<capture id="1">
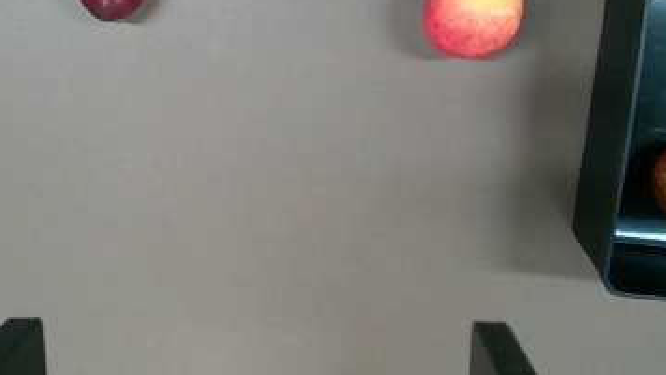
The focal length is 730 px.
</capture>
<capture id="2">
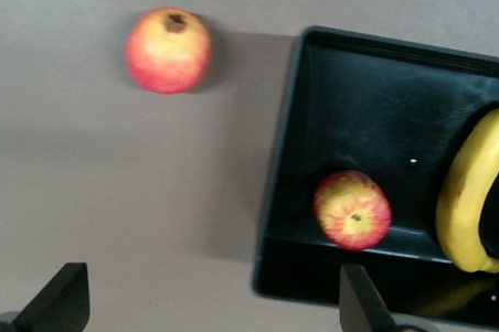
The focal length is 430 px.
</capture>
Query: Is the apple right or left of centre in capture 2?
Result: right
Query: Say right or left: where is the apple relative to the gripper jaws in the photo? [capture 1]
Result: right
